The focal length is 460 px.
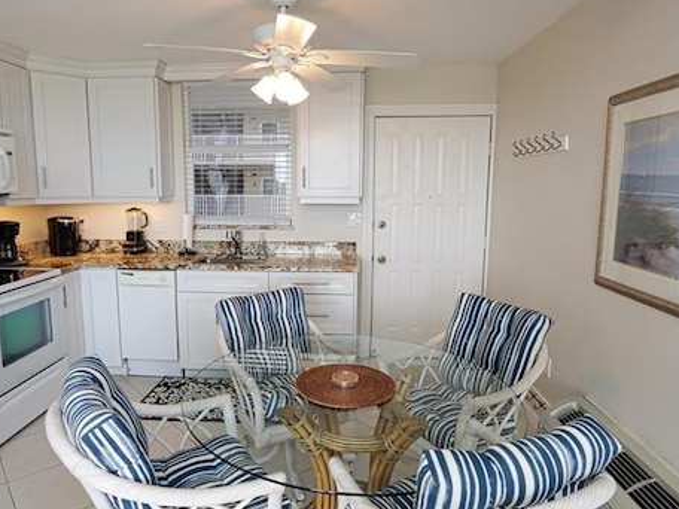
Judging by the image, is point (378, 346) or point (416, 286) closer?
point (378, 346)

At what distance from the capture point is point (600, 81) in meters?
2.32

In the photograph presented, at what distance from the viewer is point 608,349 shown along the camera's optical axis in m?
2.24

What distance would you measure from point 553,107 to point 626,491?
205cm

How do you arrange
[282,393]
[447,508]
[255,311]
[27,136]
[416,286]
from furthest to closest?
1. [416,286]
2. [27,136]
3. [255,311]
4. [282,393]
5. [447,508]

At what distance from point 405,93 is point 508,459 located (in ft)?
10.6

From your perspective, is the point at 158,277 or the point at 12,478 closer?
the point at 12,478

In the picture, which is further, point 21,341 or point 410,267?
point 410,267

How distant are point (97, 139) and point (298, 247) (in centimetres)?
178

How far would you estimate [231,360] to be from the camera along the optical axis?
2.17m

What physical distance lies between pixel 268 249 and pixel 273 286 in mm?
599

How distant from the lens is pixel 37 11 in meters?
2.41

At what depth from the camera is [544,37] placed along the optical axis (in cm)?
291

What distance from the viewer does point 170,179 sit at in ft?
12.2

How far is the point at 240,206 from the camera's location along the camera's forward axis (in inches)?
151

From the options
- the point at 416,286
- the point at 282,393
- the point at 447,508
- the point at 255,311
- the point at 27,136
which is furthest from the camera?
the point at 416,286

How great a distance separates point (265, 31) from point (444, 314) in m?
2.73

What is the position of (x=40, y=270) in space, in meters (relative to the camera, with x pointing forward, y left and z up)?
(2.87, 1.95, -0.10)

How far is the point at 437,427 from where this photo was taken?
1.88 metres

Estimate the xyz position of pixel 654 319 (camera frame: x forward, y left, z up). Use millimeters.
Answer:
(1919, -1249, -258)

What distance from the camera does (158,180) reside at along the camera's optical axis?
3.51 metres

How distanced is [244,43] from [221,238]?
1.56 meters

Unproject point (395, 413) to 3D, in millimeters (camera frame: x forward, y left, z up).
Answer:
(1713, -202, -586)
